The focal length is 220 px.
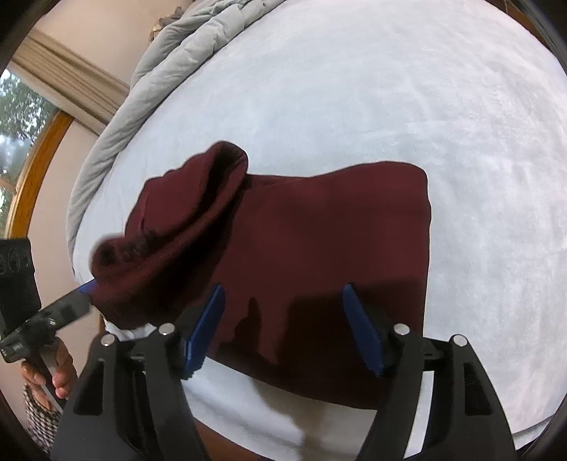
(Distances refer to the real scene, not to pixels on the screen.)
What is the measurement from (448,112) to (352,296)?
0.683 ft

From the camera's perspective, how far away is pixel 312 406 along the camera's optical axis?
133 millimetres

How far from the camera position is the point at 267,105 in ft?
0.918

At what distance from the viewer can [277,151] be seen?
0.237m

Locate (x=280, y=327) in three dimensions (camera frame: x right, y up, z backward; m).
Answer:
(-0.002, -0.055, -0.122)

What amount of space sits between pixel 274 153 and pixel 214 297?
19.0cm

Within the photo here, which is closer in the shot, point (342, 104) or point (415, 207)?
point (415, 207)

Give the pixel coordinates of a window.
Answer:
(13, 117)

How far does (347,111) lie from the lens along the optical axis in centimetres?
21.0

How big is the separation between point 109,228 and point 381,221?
54.2cm

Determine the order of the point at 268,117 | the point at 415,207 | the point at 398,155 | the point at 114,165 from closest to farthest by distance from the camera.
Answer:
the point at 415,207 < the point at 398,155 < the point at 268,117 < the point at 114,165

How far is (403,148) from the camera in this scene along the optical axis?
16.5 cm

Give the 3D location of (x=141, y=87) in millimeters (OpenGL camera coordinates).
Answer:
(-467, 480, -485)

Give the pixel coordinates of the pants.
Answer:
(319, 231)

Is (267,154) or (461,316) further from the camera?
(267,154)

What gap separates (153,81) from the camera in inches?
18.97

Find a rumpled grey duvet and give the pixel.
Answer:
[170,46]

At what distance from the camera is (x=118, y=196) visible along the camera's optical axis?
1.400 ft

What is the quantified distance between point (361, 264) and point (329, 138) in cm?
15.2

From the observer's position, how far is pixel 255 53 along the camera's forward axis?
1.268 feet
